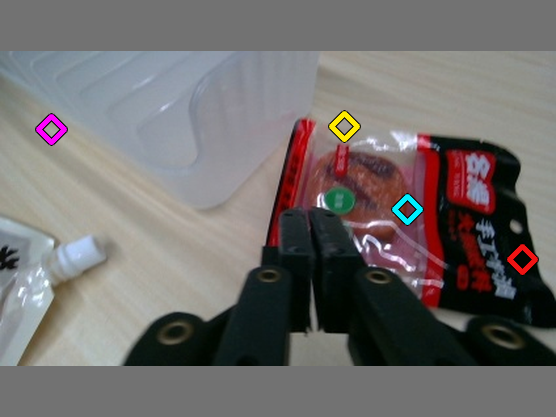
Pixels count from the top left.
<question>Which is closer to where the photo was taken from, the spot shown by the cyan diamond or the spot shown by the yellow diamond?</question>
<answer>spot shown by the cyan diamond</answer>
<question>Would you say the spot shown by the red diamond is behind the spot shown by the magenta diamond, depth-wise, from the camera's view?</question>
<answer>No.</answer>
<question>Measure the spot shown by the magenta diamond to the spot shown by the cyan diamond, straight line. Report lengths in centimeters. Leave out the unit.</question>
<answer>28.4</answer>
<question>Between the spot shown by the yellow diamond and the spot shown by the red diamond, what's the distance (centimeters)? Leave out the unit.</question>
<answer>13.9</answer>
